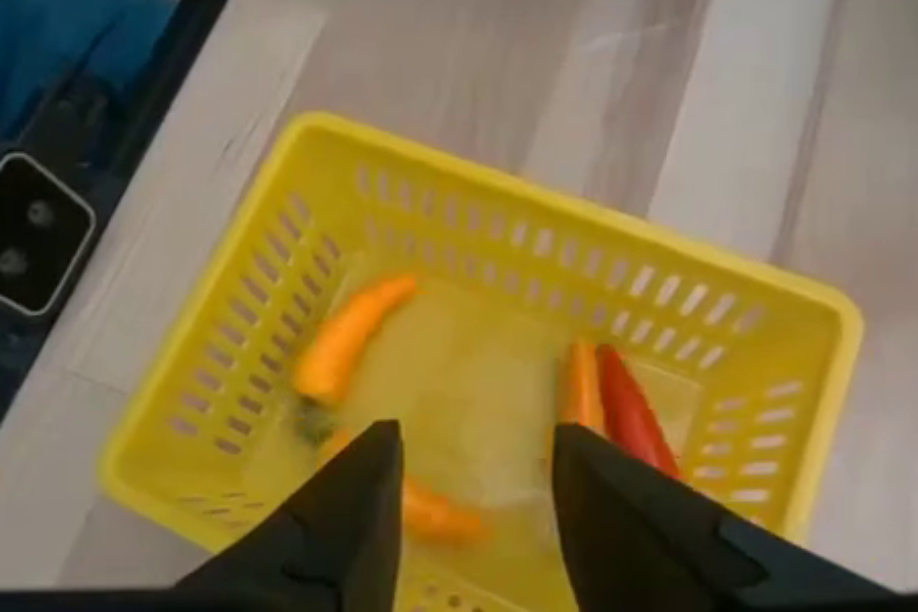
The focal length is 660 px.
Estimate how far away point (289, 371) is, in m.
0.212
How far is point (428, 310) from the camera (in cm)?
21.9
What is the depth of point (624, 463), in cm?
9.0
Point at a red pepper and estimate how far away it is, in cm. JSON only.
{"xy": [634, 430], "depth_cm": 18.9}
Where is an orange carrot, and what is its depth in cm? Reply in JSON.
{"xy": [326, 365], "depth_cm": 20.2}
